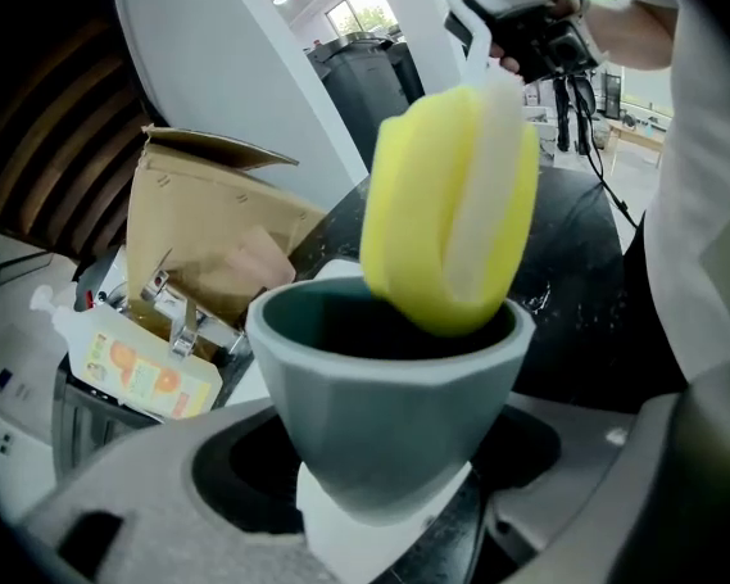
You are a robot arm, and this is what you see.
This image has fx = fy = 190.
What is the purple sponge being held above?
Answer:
The sponge is yellow and white, and it's over a cup.
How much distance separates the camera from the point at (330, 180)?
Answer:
about 75.5 centimetres
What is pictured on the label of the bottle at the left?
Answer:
The label shows round orange shapes that look like fruit.
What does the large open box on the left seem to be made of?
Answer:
It seems to be made of brown cardboard.
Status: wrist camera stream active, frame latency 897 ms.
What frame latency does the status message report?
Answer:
897 ms
